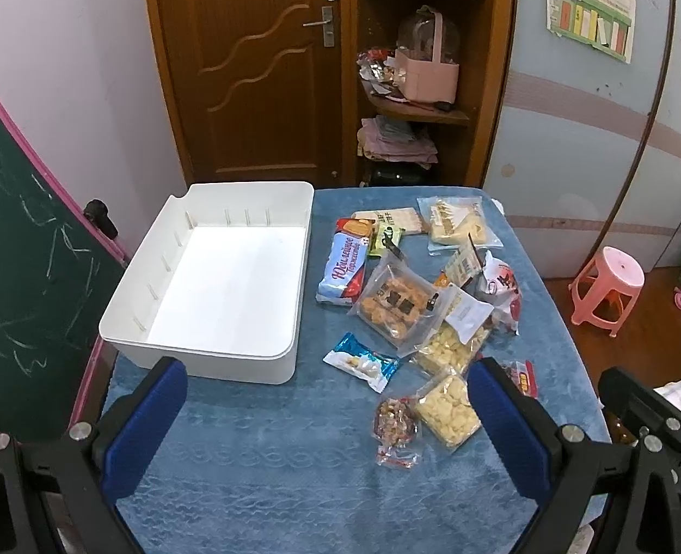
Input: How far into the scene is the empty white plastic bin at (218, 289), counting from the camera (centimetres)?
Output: 48.6
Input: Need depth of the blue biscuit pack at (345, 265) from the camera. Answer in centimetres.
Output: 46.1
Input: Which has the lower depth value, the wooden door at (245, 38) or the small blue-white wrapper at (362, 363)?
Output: small blue-white wrapper
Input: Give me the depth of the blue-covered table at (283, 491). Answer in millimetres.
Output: 296
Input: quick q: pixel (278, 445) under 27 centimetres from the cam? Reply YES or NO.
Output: NO
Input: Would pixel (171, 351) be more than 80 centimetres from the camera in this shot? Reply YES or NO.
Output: NO
